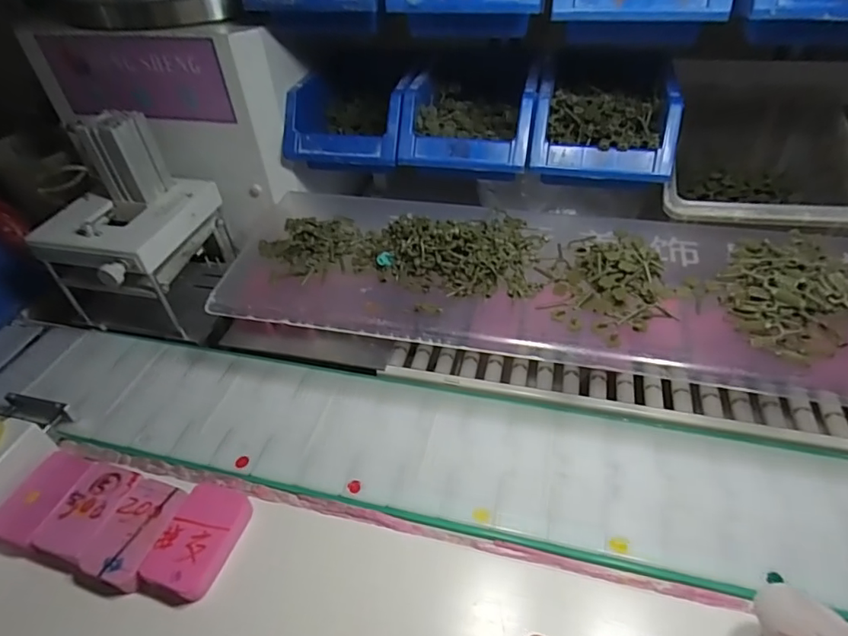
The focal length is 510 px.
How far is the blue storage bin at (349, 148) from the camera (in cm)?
54.2
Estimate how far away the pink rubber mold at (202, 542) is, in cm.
36.3
